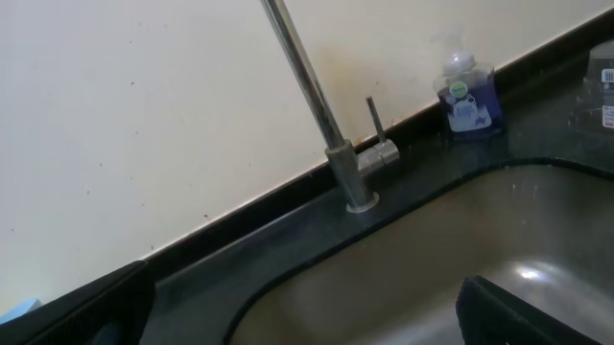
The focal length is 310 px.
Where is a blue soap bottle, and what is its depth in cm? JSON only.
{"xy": [463, 86], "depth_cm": 32.4}
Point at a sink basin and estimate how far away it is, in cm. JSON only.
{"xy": [516, 229], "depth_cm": 29.6}
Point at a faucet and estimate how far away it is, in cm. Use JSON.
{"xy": [352, 167], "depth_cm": 31.8}
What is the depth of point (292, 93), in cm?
35.8
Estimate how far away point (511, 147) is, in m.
0.304
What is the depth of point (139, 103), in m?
0.342
